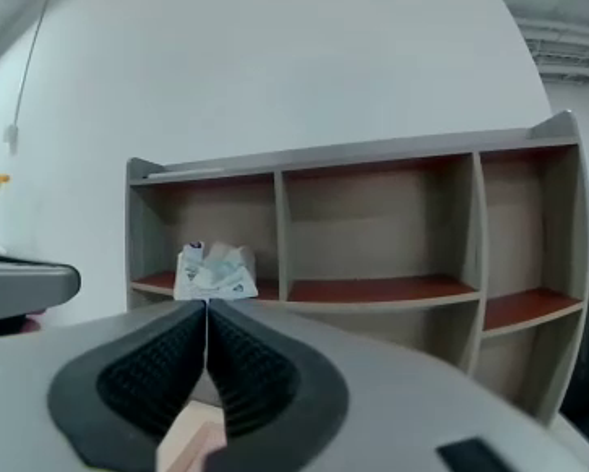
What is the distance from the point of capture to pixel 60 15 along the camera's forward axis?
0.52 metres

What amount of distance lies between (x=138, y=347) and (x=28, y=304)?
118mm

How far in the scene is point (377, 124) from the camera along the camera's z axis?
0.47 m

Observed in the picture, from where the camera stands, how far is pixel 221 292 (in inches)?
14.99

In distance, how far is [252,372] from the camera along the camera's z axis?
8.1cm

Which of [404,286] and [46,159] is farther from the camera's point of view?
[46,159]

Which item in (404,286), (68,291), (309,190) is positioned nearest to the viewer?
(68,291)

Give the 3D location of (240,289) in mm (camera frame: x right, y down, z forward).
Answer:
(-83, 88, 395)

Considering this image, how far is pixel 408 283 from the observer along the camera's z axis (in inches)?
17.83

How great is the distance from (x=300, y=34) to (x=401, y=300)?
1.864 ft

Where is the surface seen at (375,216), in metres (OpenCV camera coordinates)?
(0.157, -0.034, 0.490)

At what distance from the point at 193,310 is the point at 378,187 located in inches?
17.78

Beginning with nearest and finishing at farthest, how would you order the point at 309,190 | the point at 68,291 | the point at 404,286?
the point at 68,291 → the point at 404,286 → the point at 309,190

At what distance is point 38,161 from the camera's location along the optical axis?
1.906ft

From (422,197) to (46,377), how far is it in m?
0.55

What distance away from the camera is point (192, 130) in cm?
50.8

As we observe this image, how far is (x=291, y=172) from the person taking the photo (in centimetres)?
39.3

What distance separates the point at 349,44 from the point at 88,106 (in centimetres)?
81.6

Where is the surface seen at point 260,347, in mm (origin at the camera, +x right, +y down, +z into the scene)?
(-9, 36, 78)

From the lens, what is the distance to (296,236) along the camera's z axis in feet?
1.67

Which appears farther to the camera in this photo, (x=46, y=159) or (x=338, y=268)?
(x=46, y=159)

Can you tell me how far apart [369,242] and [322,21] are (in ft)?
1.64

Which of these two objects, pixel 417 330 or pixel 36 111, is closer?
pixel 417 330
